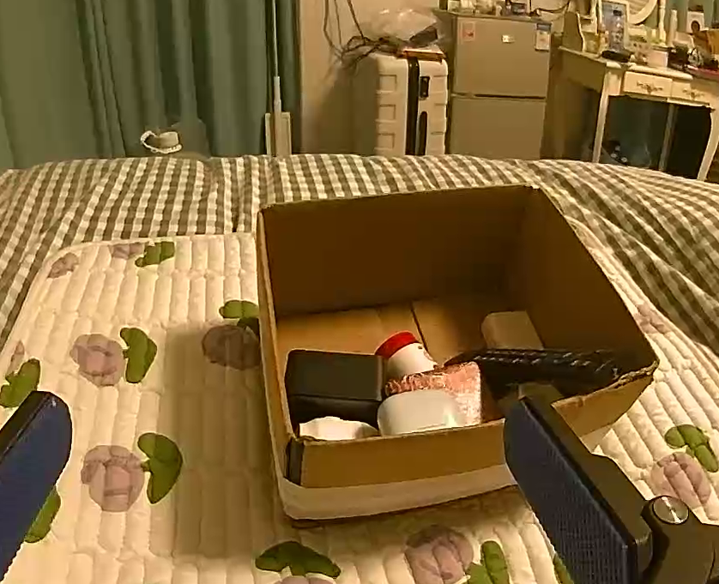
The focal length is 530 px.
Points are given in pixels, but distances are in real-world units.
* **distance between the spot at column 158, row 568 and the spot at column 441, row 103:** 1737 millimeters
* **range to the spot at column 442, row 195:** 372 millimeters
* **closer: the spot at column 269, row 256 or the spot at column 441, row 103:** the spot at column 269, row 256
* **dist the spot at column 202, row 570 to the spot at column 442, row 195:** 287 millimeters
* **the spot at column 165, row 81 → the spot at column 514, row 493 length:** 2114 millimeters
